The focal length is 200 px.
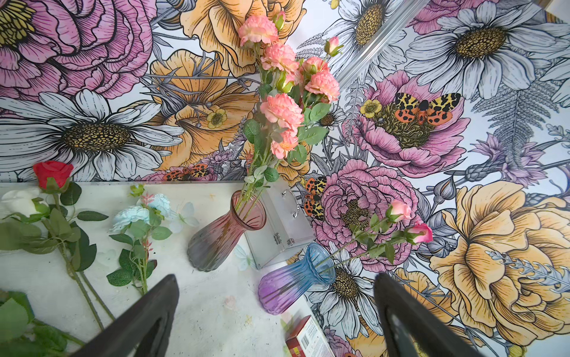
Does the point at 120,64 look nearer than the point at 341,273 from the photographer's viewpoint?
Yes

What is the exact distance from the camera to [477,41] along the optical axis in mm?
529

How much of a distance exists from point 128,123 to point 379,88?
2.350 ft

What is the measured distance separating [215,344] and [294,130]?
47.0 centimetres

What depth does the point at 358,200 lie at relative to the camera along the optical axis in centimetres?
69.6

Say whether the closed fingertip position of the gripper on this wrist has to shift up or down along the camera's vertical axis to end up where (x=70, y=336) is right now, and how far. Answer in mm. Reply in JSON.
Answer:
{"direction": "down", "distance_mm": 189}

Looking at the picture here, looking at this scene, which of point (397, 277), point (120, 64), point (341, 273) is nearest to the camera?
point (120, 64)

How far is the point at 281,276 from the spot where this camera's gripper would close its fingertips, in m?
0.518

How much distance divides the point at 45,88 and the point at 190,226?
0.398 metres

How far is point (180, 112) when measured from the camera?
0.481 metres

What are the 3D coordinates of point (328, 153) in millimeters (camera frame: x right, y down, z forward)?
(189, -71, 759)

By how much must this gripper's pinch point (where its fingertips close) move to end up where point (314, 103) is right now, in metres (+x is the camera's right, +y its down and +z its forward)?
(0.080, -0.195, 0.351)

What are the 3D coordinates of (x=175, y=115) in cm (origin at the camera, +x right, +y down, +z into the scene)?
(-24.7, -12.8, 47.9)

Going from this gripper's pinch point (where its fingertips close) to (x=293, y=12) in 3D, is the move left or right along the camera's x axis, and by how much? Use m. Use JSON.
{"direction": "right", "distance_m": 0.032}

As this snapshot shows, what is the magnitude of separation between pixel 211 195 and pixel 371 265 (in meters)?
0.593

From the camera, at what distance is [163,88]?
0.415 meters

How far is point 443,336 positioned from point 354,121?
71.7 cm

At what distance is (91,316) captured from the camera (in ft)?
1.128

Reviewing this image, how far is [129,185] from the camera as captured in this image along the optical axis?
54.4 centimetres

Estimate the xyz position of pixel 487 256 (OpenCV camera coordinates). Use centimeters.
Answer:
(53.9, 20.2, 51.6)

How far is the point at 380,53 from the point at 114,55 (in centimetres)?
72.2

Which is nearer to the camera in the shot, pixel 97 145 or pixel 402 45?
pixel 97 145

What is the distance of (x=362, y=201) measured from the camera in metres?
0.688

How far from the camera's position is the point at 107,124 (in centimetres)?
40.6

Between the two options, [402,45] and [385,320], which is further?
[402,45]

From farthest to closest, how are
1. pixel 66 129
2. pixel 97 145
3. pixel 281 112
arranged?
1. pixel 97 145
2. pixel 66 129
3. pixel 281 112

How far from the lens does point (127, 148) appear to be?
18.67 inches
